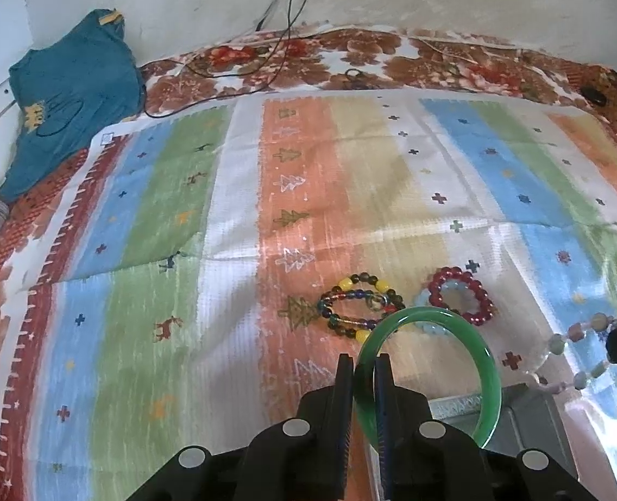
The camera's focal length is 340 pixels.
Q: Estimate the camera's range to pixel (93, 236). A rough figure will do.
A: About 42 centimeters
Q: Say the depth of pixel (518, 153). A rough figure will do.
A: About 49 centimeters
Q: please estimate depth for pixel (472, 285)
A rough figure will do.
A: About 31 centimeters
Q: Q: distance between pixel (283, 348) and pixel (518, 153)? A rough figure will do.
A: About 51 centimeters
